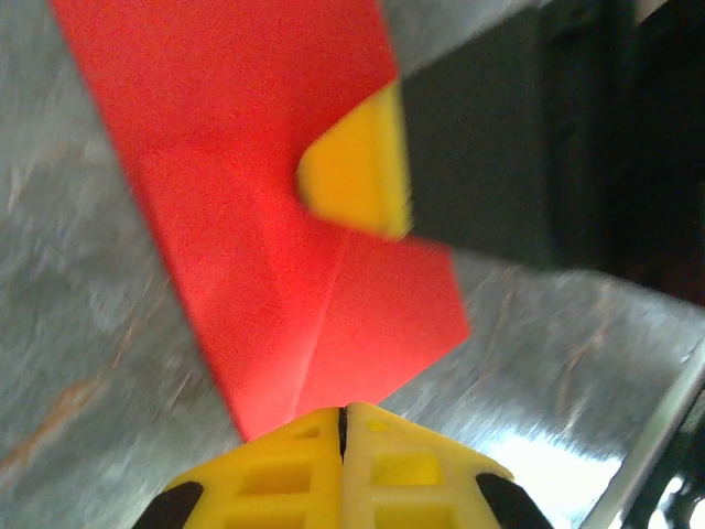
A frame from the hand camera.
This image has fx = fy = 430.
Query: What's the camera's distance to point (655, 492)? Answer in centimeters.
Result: about 26.4 cm
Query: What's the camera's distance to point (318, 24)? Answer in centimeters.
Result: about 13.2 cm
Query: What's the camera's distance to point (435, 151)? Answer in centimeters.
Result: about 9.7 cm
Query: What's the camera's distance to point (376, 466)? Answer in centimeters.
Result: about 7.1 cm
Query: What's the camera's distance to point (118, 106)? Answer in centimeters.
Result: about 10.2 cm
